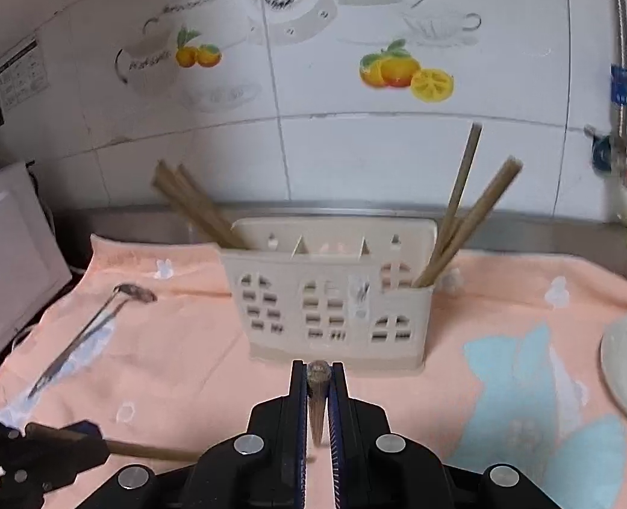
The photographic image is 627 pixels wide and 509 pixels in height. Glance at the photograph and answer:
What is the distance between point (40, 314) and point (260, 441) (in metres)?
0.644

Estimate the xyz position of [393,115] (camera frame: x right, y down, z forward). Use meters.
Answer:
(0.087, -0.153, 0.383)

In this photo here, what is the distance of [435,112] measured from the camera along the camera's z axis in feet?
1.203

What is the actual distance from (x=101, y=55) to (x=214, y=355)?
0.453m

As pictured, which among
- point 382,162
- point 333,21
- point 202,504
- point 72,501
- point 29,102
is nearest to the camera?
point 202,504

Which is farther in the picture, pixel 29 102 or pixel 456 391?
pixel 29 102

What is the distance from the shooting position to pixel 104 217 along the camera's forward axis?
1.820 ft

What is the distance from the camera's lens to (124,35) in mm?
395

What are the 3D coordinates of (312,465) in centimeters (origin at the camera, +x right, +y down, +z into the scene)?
(0.0, 18.2, 28.4)

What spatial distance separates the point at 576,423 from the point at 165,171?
0.441 meters

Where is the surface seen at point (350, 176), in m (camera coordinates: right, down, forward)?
(0.044, -0.093, 0.436)

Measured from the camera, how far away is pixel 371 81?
0.368 metres

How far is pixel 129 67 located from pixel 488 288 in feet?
1.825

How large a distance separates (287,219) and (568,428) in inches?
13.87

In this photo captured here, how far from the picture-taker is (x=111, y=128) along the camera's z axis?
484mm

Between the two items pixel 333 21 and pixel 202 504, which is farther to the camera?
pixel 333 21

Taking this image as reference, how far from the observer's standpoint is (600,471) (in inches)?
8.50

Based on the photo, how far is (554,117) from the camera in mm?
323

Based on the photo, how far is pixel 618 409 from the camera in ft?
0.859

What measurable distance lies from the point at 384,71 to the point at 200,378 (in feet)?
1.278

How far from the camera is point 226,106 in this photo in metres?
0.426

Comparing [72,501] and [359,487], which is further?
[72,501]

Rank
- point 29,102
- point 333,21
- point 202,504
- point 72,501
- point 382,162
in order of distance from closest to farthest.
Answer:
point 202,504 < point 72,501 < point 333,21 < point 382,162 < point 29,102
